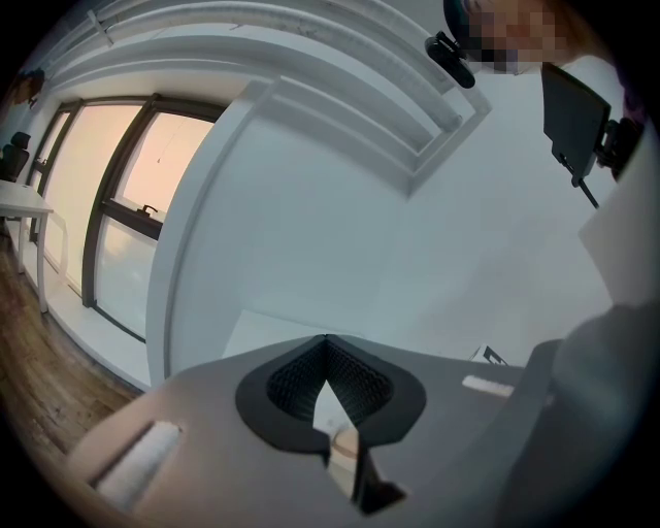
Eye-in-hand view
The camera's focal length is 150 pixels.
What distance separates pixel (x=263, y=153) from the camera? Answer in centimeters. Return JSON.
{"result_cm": 56}
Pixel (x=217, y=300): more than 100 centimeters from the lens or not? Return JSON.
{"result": false}
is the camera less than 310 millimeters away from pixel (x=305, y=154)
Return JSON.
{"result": false}
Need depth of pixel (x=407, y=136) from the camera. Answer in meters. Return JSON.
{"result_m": 0.76}
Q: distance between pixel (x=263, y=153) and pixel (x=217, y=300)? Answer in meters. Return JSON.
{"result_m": 0.65}
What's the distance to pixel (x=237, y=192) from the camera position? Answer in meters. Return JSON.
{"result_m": 0.55}
